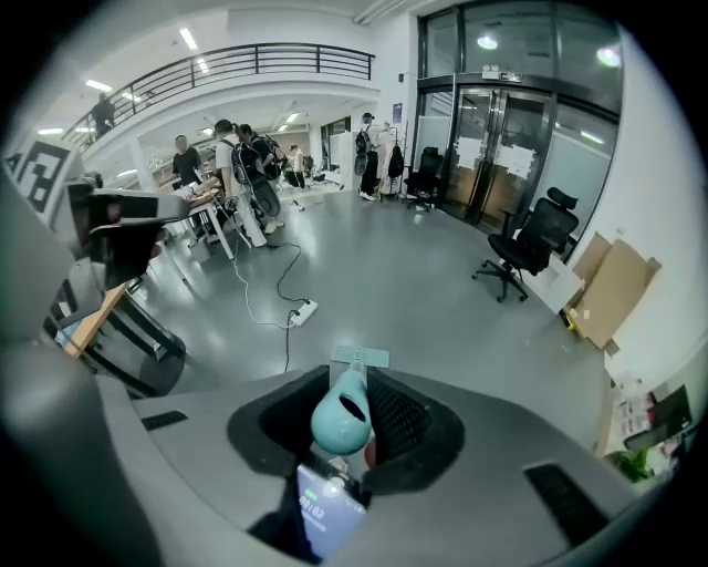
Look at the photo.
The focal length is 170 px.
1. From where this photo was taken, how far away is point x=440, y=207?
About 3.04 m.
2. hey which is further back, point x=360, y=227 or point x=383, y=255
Point x=360, y=227.
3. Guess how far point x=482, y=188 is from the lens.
About 2.21 m.
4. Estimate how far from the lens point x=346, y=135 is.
About 3.19 m.
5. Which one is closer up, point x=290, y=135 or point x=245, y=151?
Point x=245, y=151.
